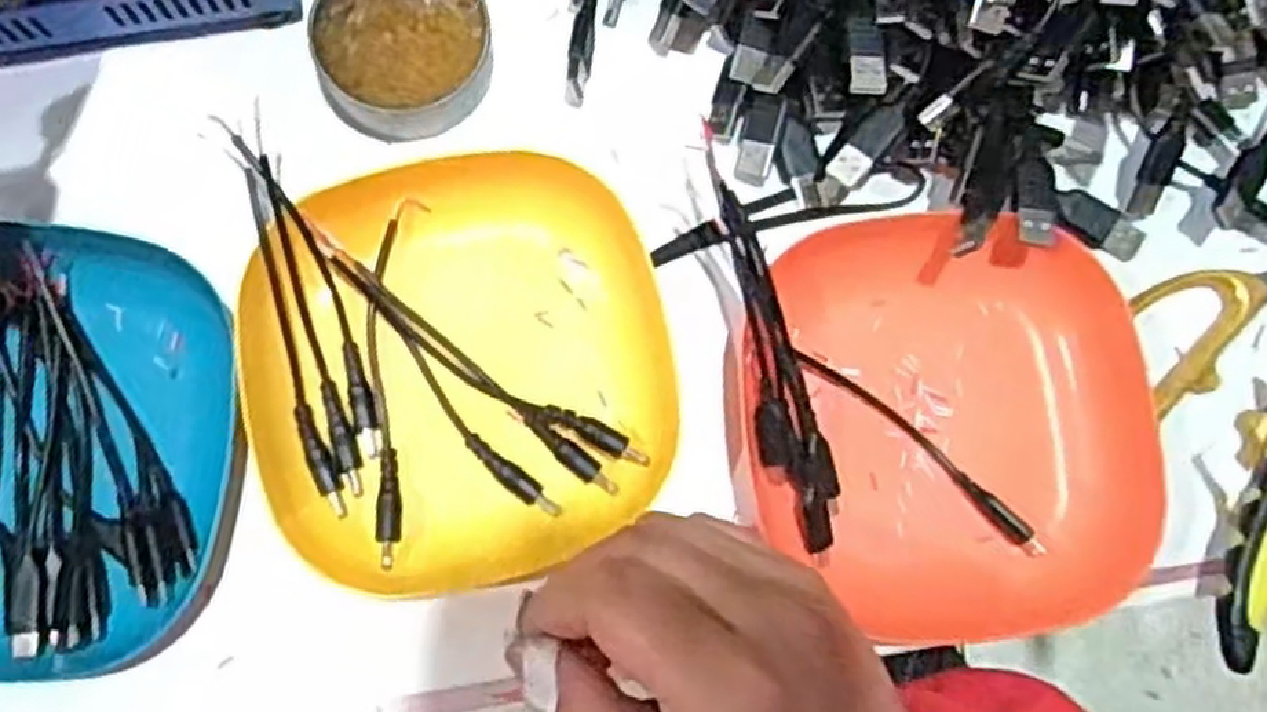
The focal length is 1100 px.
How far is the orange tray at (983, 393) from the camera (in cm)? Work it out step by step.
Endpoints: (727, 429), (1160, 429)
True size ≈ 15.0 cm
Apparent size = 1160 - 727 = 433 px
Depth = focal length · true size / apparent size = 1100 · 15.0 / 433 = 38.1 cm
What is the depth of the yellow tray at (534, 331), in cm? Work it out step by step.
Endpoints: (456, 154), (456, 594)
True size ≈ 15.1 cm
Apparent size = 594 - 154 = 440 px
Depth = focal length · true size / apparent size = 1100 · 15.1 / 440 = 37.8 cm
